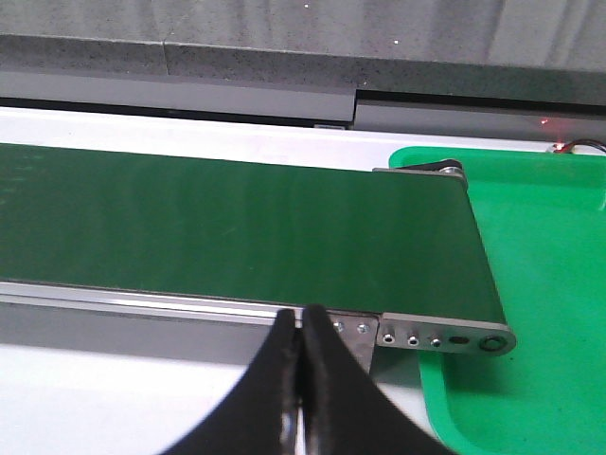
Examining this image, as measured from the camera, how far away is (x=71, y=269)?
0.302 meters

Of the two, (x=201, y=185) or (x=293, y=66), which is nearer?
(x=201, y=185)

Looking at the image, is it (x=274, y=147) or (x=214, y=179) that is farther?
(x=274, y=147)

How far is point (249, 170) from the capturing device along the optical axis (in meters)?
0.392

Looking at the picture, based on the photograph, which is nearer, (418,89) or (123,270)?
(123,270)

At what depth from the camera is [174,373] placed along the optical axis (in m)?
0.325

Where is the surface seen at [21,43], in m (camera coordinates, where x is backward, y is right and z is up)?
(-0.530, -0.314, 0.195)

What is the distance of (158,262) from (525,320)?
278 mm

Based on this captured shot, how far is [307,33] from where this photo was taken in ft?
1.853

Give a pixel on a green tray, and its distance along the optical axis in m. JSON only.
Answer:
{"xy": [530, 284], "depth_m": 0.392}

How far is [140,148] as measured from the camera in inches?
21.15

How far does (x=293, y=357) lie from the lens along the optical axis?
88 mm

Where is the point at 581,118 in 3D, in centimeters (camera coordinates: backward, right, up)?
(-55.3, 33.1, 11.4)

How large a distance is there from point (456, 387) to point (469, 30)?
453 millimetres

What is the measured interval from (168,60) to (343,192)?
292 millimetres

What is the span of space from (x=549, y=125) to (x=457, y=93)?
12.6 centimetres

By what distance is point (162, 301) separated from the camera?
292 millimetres

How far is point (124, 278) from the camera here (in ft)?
0.978
